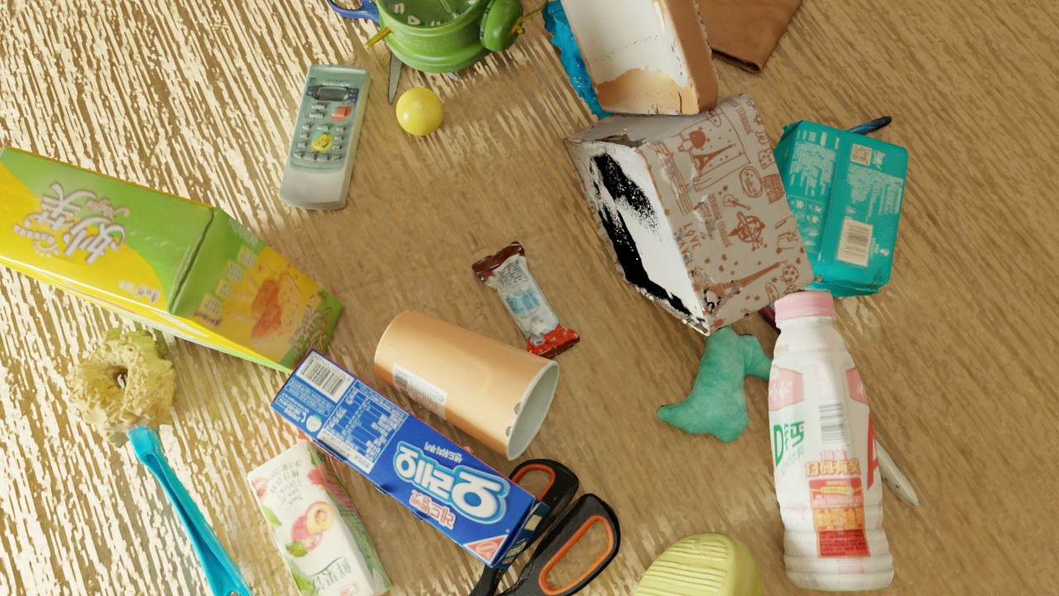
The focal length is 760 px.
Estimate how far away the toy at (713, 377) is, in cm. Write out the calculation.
Edges: (745, 334), (696, 434)
Actual span ≈ 8.3 cm
Apparent span = √((745 − 696)² + (434 − 334)²) = 111 px
Depth = focal length × actual span ÷ apparent span = 760 × 8.3 ÷ 111 = 56.8 cm
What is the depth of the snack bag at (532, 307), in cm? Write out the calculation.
Edges: (493, 254), (557, 355)
Actual span ≈ 9.4 cm
Apparent span = √((557 − 493)² + (355 − 254)²) = 120 px
Depth = focal length × actual span ÷ apparent span = 760 × 9.4 ÷ 120 = 59.5 cm
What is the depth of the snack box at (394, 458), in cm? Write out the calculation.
Edges: (289, 376), (528, 543)
Actual span ≈ 20.9 cm
Apparent span = √((528 − 289)² + (543 − 376)²) = 292 px
Depth = focal length × actual span ÷ apparent span = 760 × 20.9 ÷ 292 = 54.4 cm
